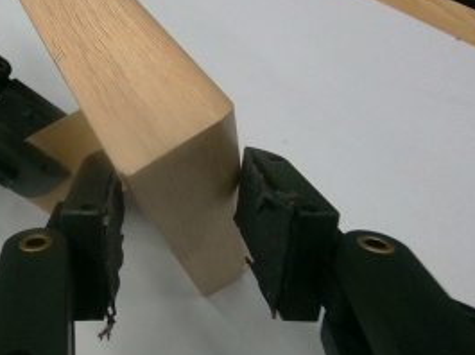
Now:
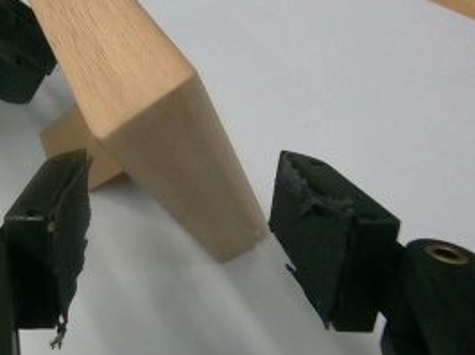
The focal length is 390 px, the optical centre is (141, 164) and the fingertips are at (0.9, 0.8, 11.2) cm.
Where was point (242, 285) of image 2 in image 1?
[229, 313]
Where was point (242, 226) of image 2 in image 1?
[234, 261]
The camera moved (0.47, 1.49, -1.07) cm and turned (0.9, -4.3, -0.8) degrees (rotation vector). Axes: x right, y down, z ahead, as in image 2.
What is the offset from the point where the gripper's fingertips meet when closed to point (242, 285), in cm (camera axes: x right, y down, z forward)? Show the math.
Same point in image 1: (229, 313)
Lens distortion: small
Without the rotation = (229, 313) rotated by (-0.9, 4.3, 0.8) degrees = (259, 325)
Disparity in y = 325 - 285 = 40 px
Pixels from centre = 325 - 164 = 161 px
Depth = (focal length · move down - pixels from centre · move ahead) / disparity = (390 · 1.49 - 161 · (-1.07)) / 40 = (581.1 - (-172.27)) / 40 = 753.37 / 40 = 18.8 cm
Right of the camera = (x - centre x) · depth / focal length = (242 - 141) · 18.8 / 390 = 4.9 cm
Down from the camera = (y - centre y) · depth / focal length = (285 - 164) · 18.8 / 390 = 5.8 cm
From the fingertips = (right, down, depth) - fingertips = (4.9, 5.8, 18.8) - (0.9, 0.8, 11.2) = (4.0, 5.0, 7.6) cm
Between the fingers? no
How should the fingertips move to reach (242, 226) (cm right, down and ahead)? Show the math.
Same point in image 1: (234, 261)
Lens distortion: small
Without the rotation = (234, 261) rotated by (-0.9, 4.3, 0.8) degrees = (265, 271)
Disparity in y = 271 - 226 = 45 px
Pixels from centre = 271 - 164 = 107 px
Depth = (focal length · move down - pixels from centre · move ahead) / disparity = (390 · 1.49 - 107 · (-1.07)) / 45 = (581.1 - (-114.49)) / 45 = 695.59 / 45 = 15.5 cm
Right of the camera = (x - centre x) · depth / focal length = (242 - 141) · 15.5 / 390 = 4.0 cm
Down from the camera = (y - centre y) · depth / focal length = (226 - 164) · 15.5 / 390 = 2.5 cm
From the fingertips = (right, down, depth) - fingertips = (4.0, 2.5, 15.5) - (0.9, 0.8, 11.2) = (3.1, 1.7, 4.3) cm
Between the fingers? no
